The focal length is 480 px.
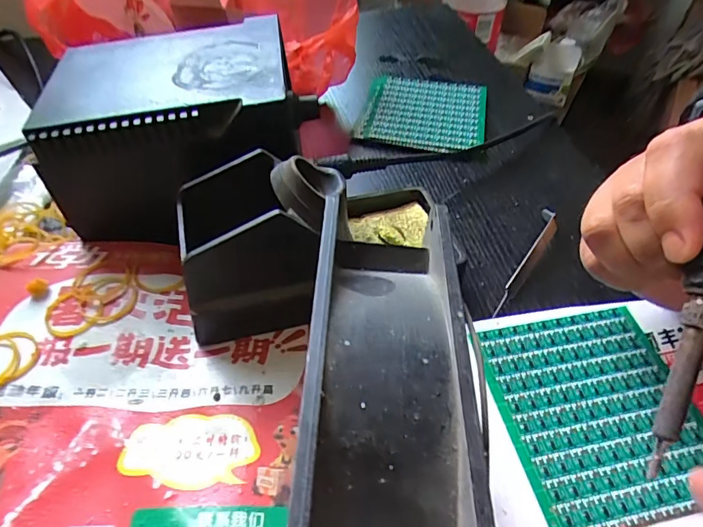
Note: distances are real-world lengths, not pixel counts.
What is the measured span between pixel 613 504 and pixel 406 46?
0.51m

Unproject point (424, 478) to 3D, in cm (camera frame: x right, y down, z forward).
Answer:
(1.6, 4.6, 10.1)

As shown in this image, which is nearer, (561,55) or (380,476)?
(380,476)

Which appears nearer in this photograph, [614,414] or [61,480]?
[61,480]

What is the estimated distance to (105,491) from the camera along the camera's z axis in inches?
7.86

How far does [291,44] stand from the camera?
37.2 centimetres

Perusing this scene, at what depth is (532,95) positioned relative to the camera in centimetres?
90.7

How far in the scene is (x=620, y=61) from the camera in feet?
4.08

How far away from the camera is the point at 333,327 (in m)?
0.12

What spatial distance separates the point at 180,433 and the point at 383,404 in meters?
0.15

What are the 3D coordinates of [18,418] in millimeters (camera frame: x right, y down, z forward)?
(-155, 72, 222)

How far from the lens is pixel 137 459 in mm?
209

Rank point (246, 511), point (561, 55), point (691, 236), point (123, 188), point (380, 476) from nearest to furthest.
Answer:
point (380, 476)
point (691, 236)
point (246, 511)
point (123, 188)
point (561, 55)

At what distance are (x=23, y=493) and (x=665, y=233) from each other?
27.5 cm

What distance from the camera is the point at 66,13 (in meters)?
0.37

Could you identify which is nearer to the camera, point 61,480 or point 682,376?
point 682,376

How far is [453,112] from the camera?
406 millimetres

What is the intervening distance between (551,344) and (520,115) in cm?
77.7

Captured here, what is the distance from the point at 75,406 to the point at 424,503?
19.5 centimetres

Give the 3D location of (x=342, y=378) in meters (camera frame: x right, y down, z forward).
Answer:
(-0.002, 0.026, 0.109)

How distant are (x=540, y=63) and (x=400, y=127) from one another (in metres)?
0.65

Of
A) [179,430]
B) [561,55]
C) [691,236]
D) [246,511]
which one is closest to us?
[691,236]

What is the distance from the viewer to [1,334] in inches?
9.70
